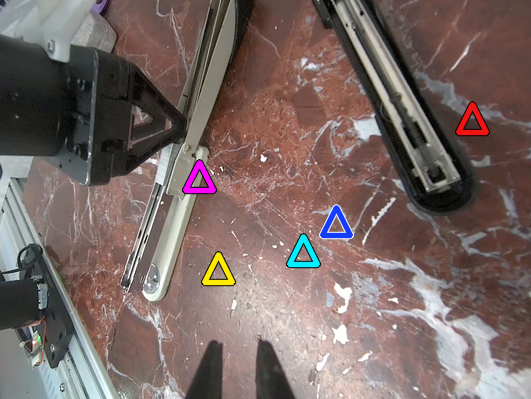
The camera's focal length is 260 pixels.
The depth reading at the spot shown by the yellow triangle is 0.223 m.
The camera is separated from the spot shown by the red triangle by 0.152 m.
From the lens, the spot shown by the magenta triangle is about 0.239 m away.
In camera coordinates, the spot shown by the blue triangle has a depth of 0.180 m.
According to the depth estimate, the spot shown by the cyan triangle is 0.188 m from the camera.
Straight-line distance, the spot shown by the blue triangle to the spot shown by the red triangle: 0.087 m.
